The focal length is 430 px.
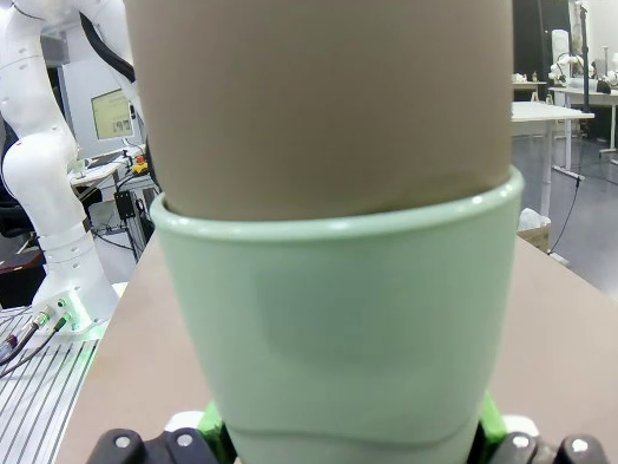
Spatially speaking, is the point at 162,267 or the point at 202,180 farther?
the point at 162,267

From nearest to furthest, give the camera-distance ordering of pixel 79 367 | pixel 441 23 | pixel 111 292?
pixel 441 23
pixel 79 367
pixel 111 292

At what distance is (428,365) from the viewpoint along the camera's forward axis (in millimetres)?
69

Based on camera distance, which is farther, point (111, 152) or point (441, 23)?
point (111, 152)

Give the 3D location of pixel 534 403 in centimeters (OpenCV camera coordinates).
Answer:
(18.5, 14.0, 29.3)

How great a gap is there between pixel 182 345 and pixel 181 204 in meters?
0.426

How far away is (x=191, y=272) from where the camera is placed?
6.9 cm

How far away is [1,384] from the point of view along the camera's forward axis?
0.619m

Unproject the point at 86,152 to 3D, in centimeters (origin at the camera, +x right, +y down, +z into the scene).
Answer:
(-207.3, -74.4, 352.9)

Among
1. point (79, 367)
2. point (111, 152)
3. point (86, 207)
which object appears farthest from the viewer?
point (111, 152)

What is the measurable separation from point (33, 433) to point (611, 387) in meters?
0.746

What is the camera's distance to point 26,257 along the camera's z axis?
2.117 metres

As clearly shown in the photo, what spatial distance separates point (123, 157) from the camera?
2.713 m

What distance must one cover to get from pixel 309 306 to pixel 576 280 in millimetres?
508

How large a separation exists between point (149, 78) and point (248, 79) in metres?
0.021

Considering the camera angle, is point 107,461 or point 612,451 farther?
point 612,451

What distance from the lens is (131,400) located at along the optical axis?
37.3cm

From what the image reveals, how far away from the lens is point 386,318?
63mm

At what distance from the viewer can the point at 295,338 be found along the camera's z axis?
2.59 inches

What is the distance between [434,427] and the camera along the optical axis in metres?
0.077

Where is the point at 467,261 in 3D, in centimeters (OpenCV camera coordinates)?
(2.4, 0.4, 6.2)

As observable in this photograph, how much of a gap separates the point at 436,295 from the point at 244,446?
0.196 ft
